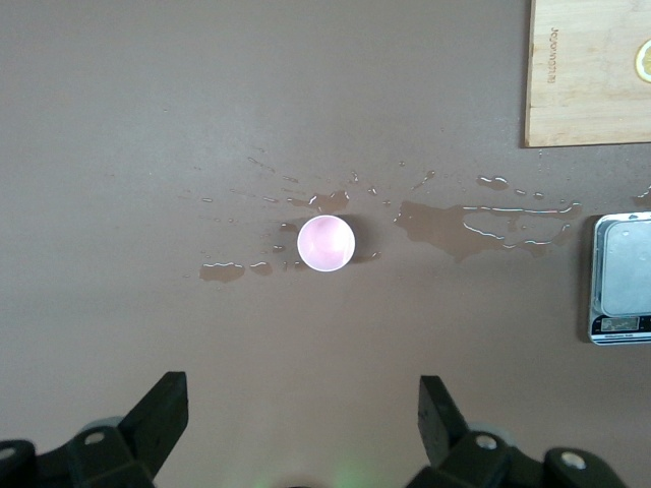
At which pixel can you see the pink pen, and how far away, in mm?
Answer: I can't tell, because I don't see any pink pen.
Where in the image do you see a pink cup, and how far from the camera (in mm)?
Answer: (327, 245), 550 mm
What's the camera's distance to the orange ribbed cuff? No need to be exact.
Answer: I don't see an orange ribbed cuff.
